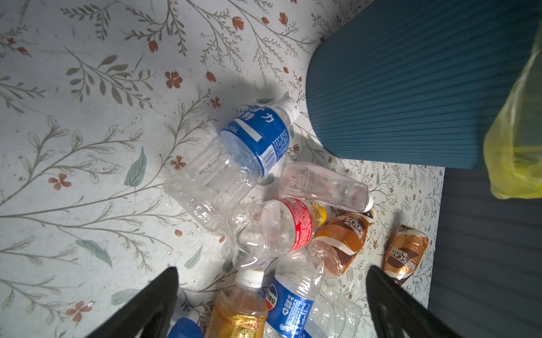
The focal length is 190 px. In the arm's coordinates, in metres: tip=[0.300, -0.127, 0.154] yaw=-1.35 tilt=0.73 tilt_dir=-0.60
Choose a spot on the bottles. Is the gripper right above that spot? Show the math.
Bottles: pixel (243, 155)
Where the gripper would land: (213, 230)
Gap right in the image ~ 0.023 m
Gap up in the image ~ 0.063 m
Image right, in the arm's axes = (cos(yaw), sin(yaw)) = (cos(-1.35), sin(-1.35)) = (0.219, -0.976)
Image up, in the arm's axes = (-sin(yaw), cos(yaw)) = (0.976, 0.219)
Move = gap right * image right + gap up * image up = 0.023 * (0.219, -0.976) + 0.063 * (0.976, 0.219) = (0.067, -0.009) m
Target = tip + move = (0.300, -0.127) + (0.067, -0.009) = (0.367, -0.136) m
Distance to move = sqrt(0.067**2 + (-0.009)**2) = 0.068 m
Lined up (within 0.02 m)? 0.068 >= 0.02, so no
